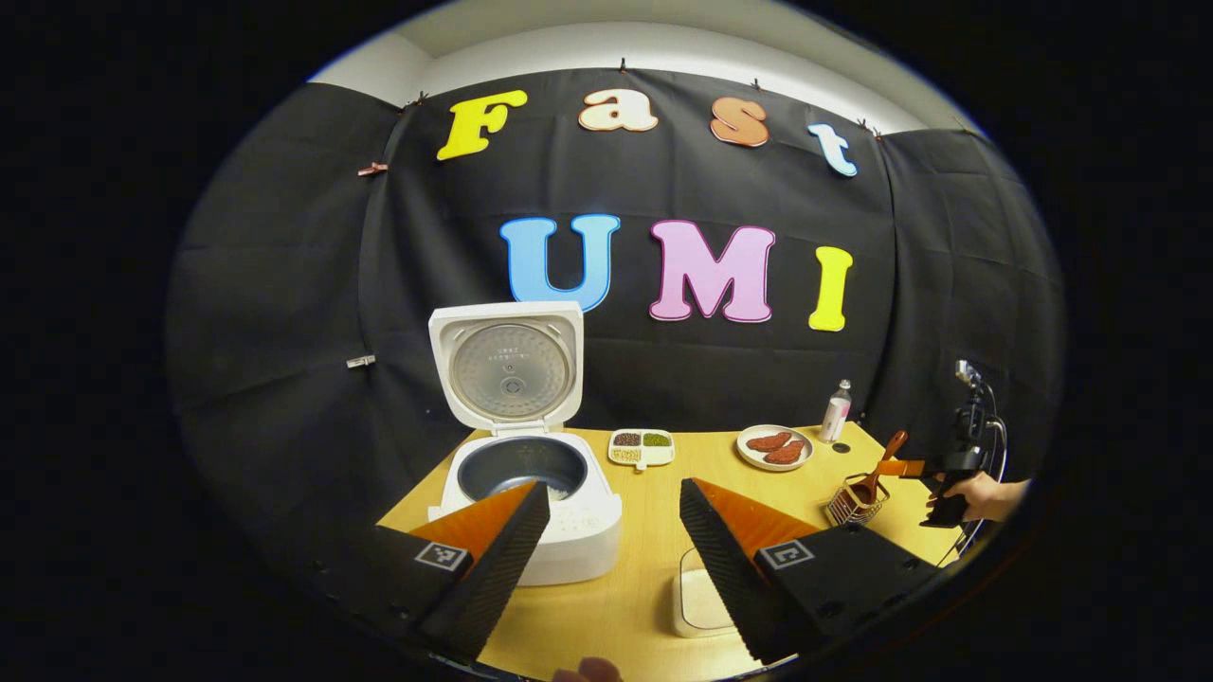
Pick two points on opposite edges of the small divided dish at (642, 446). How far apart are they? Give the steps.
True span ~ 16.2 cm
Opposite edges: (607, 449), (675, 449)
Span in the image = 675 - 607 = 68 px
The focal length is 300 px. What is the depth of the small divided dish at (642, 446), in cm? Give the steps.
Distance = focal length * true span / span in the image = 300 * 16.2 / 68 = 71.5 cm
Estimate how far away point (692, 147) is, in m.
0.67
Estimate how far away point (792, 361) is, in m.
0.79
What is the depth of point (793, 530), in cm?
7.5
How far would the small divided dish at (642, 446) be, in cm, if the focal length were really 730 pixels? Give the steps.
Distance = focal length * true span / span in the image = 730 * 16.2 / 68 = 173.9 cm
